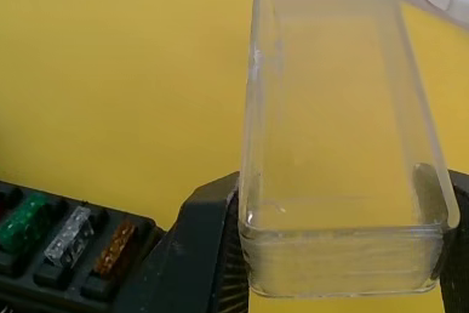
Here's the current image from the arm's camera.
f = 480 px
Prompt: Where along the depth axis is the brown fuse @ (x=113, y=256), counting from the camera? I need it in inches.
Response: That's 6.0 in.

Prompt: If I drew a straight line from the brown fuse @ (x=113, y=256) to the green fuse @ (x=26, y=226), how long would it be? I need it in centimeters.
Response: About 3.0 cm.

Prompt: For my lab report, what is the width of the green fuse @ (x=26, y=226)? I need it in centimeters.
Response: Looks like 1.2 cm.

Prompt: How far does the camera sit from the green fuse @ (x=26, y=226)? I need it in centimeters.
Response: Around 15.3 cm.

